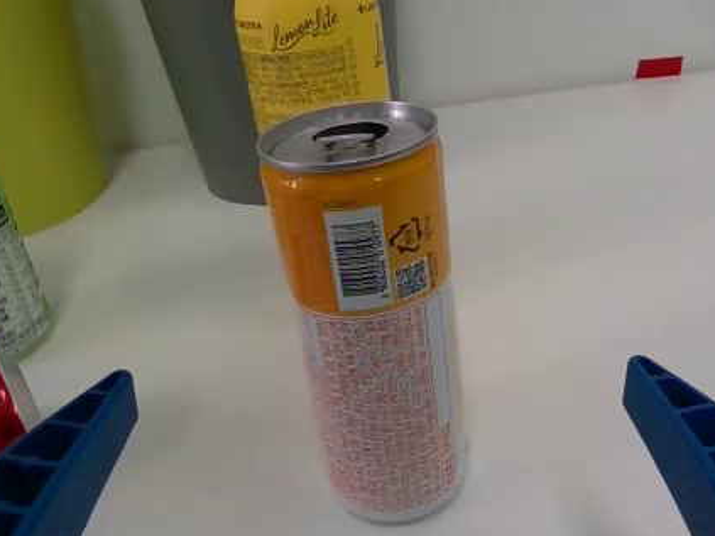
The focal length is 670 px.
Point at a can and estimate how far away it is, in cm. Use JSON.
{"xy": [359, 217], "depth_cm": 17.1}
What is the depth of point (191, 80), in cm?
44.7
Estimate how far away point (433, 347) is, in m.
0.198
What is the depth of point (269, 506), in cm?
23.6
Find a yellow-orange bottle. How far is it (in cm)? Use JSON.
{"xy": [303, 22], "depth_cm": 26.7}
